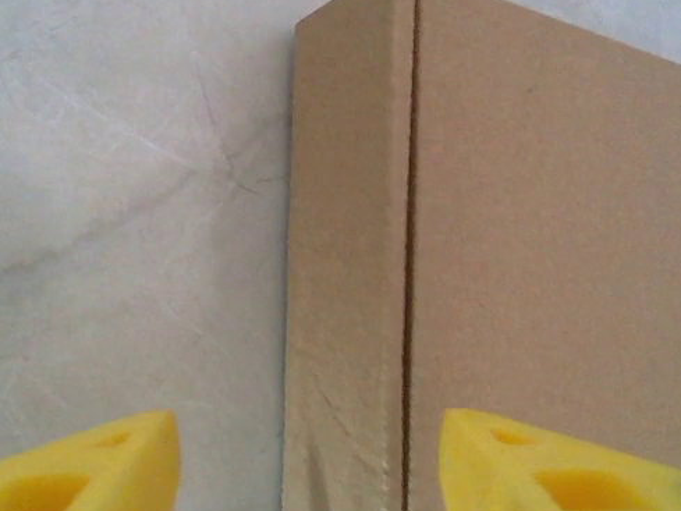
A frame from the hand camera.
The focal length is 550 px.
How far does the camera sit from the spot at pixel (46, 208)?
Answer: Approximately 10.6 cm.
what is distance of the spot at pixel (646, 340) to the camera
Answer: I'd say 15.2 cm.
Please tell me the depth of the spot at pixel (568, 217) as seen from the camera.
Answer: Around 13.1 cm.
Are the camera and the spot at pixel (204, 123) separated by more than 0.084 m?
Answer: Yes
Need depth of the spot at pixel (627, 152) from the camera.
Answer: Approximately 14.3 cm.
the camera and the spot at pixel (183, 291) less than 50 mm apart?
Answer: No
